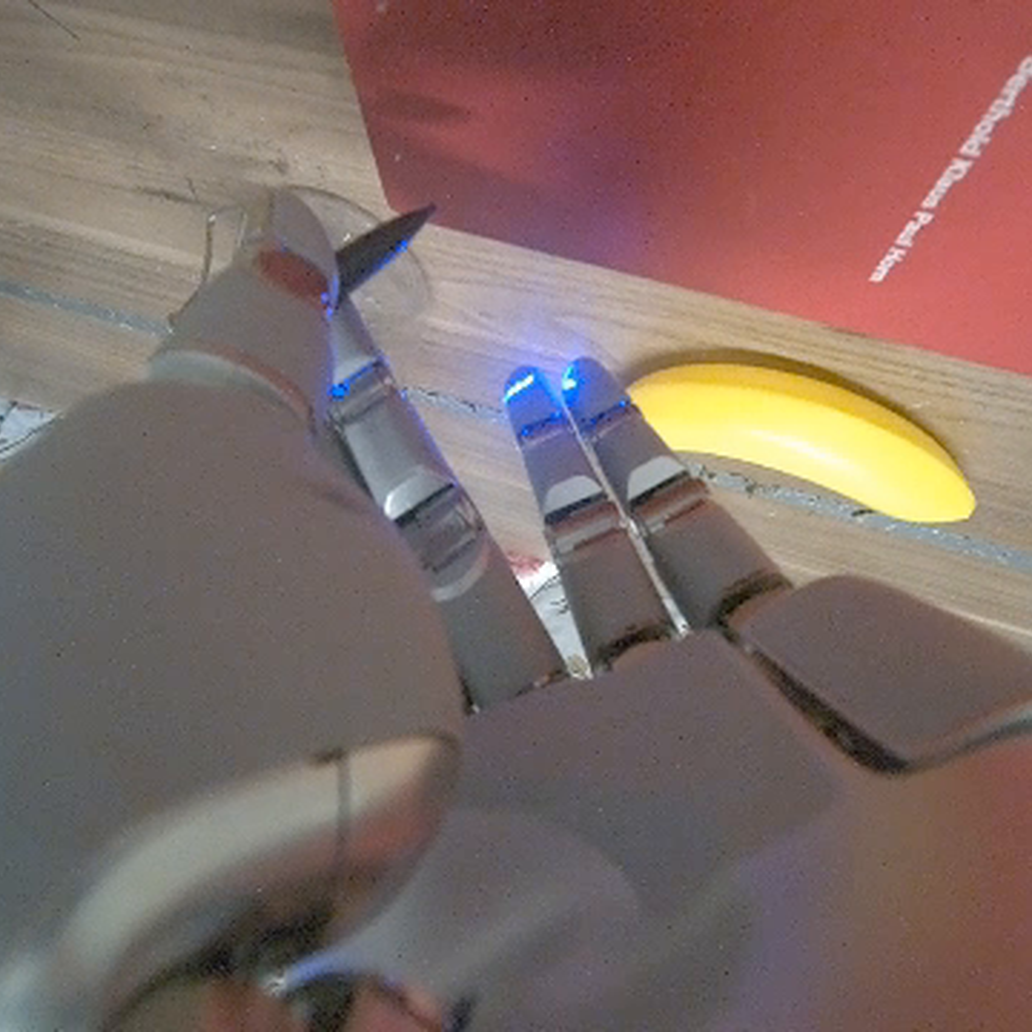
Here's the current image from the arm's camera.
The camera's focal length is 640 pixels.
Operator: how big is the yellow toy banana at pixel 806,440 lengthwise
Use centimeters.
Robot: It's 14.0 cm long.
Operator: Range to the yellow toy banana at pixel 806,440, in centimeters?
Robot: The yellow toy banana at pixel 806,440 sits about 25.3 cm away.
